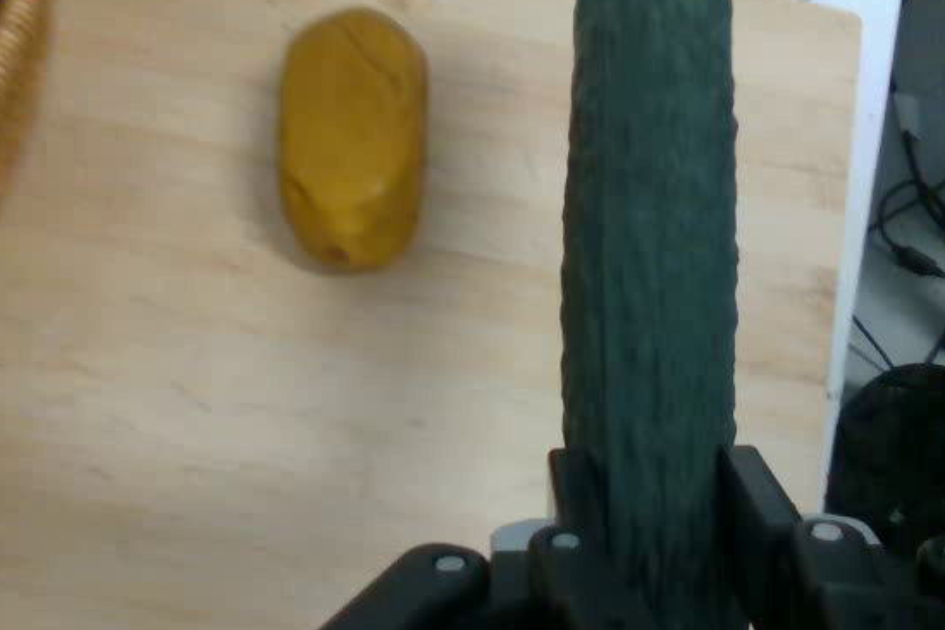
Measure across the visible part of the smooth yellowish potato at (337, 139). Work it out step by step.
Physical size ≈ 4.9 cm
Edge pixels: (277, 139), (426, 139)
Size in the image = 426 − 277 = 149 px
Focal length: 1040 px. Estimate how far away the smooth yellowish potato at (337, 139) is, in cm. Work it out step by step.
Distance = focal length × physical size ÷ size in the image = 1040 × 4.9 ÷ 149 = 34.2 cm
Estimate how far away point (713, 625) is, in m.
0.183
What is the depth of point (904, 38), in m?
1.198
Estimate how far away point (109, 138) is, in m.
0.384
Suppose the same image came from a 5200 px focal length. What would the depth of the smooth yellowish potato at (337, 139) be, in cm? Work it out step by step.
Distance = focal length × physical size ÷ size in the image = 5200 × 4.9 ÷ 149 = 171.0 cm
